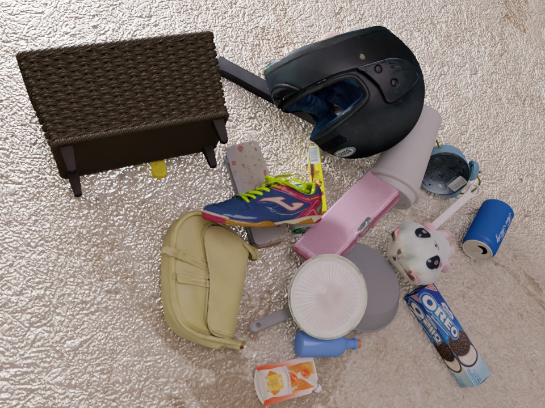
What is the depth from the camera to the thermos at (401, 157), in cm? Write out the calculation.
Edges: (439, 113), (380, 178)
True span parallel to the image plane ≈ 19.6 cm
Span in pixels = √((439 - 380)² + (178 - 113)²) = 88 px
Focal length ≈ 520 px
Depth = focal length · true span / span in pixels = 520 · 19.6 / 88 = 115.8 cm
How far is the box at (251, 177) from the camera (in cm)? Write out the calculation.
Edges: (241, 143), (271, 246)
True span parallel to the image plane ≈ 21.6 cm
Span in pixels = √((271 - 241)² + (246 - 143)²) = 107 px
Depth = focal length · true span / span in pixels = 520 · 21.6 / 107 = 105.0 cm
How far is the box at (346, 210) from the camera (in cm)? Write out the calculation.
Edges: (383, 179), (303, 259)
True span parallel to the image plane ≈ 22.4 cm
Span in pixels = √((383 - 303)² + (259 - 179)²) = 113 px
Depth = focal length · true span / span in pixels = 520 · 22.4 / 113 = 103.1 cm
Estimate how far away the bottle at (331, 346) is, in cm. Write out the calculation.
Edges: (293, 344), (361, 344)
True span parallel to the image plane ≈ 12.8 cm
Span in pixels = 361 - 293 = 68 px
Depth = focal length · true span / span in pixels = 520 · 12.8 / 68 = 97.9 cm
